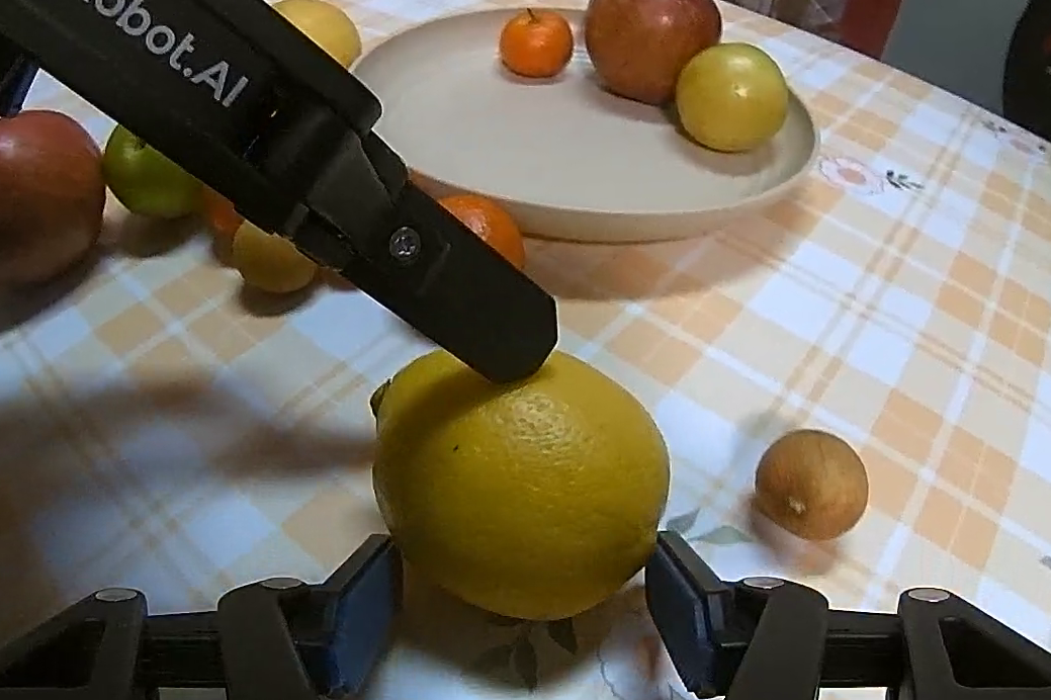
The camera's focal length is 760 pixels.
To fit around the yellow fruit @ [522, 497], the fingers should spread 5 cm.
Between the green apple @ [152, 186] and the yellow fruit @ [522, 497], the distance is 19 cm.
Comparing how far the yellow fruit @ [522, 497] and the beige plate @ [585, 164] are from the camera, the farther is the beige plate.
